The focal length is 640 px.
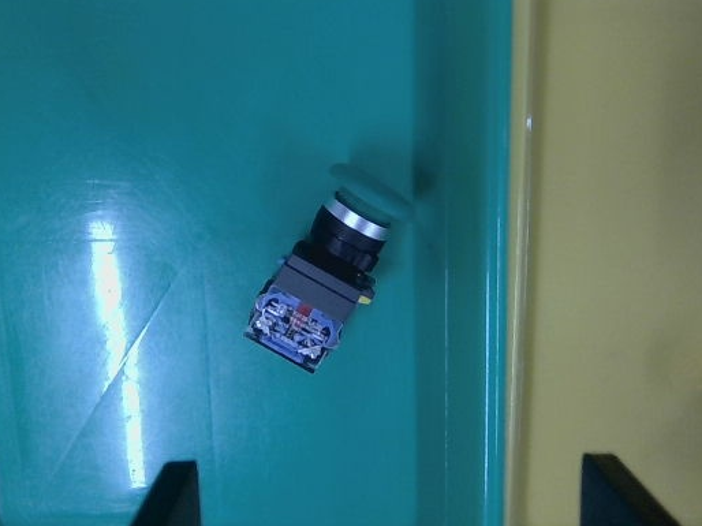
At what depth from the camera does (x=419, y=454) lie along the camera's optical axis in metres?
0.291

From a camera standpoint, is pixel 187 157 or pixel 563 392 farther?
pixel 563 392

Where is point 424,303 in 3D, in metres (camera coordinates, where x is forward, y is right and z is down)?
(0.278, 0.032, 0.018)

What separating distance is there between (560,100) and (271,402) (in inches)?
7.14

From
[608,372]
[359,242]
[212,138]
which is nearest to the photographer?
[359,242]

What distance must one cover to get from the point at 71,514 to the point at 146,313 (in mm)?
105

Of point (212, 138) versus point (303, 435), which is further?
point (303, 435)

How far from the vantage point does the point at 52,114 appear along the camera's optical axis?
10.25 inches

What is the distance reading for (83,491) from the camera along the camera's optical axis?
0.295m

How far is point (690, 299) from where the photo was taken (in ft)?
0.933

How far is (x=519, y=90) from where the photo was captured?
245 millimetres

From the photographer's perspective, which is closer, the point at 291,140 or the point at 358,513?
the point at 291,140

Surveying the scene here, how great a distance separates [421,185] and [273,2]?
0.096m

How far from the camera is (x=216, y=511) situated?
0.297 metres

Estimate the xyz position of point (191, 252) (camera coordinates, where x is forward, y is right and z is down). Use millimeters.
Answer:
(274, -69, -5)

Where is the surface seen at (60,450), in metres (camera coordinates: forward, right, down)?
(0.291, -0.133, 0.086)

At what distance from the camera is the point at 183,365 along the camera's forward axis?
0.931 feet

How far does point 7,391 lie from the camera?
0.284 meters

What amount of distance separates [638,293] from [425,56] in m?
0.139

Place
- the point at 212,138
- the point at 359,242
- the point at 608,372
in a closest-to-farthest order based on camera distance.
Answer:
the point at 359,242, the point at 212,138, the point at 608,372

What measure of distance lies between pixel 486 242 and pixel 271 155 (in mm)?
96

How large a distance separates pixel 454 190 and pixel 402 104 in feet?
0.137

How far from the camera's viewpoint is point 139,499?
0.971 ft
